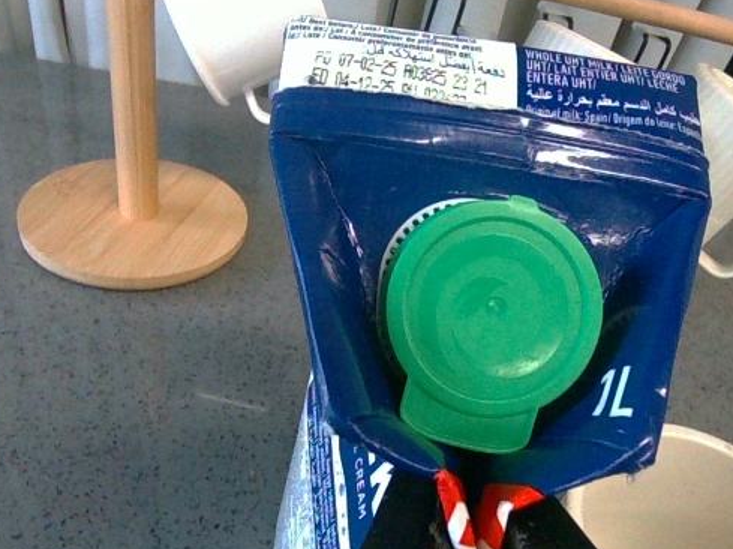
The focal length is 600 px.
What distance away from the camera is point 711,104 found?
301 millimetres

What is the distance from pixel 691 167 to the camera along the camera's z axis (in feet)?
0.28

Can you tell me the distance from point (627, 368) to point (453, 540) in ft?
0.10

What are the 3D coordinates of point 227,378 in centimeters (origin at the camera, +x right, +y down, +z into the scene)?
(-6.7, 5.0, 29.1)

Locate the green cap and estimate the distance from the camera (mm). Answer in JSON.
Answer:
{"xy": [492, 315], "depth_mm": 77}

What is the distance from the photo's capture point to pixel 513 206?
79 millimetres

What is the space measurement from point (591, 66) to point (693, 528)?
0.18 metres

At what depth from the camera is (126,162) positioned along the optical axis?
33.6 centimetres

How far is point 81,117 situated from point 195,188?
0.15 m

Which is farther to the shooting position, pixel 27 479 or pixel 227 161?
pixel 227 161

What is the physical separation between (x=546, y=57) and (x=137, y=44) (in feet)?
0.84

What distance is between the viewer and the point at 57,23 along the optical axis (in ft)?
1.70

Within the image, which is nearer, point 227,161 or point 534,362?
point 534,362

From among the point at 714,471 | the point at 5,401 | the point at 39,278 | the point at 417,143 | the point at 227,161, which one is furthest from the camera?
the point at 227,161

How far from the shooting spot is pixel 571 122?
8.8 centimetres

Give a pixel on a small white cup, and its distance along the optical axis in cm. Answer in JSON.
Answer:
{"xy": [231, 9], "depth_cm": 27.5}

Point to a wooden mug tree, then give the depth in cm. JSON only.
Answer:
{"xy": [135, 206], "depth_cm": 35.1}

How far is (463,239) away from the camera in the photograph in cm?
7.7

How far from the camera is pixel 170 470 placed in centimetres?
24.6

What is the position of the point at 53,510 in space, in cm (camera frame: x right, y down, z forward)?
(-11.6, 8.8, 22.3)
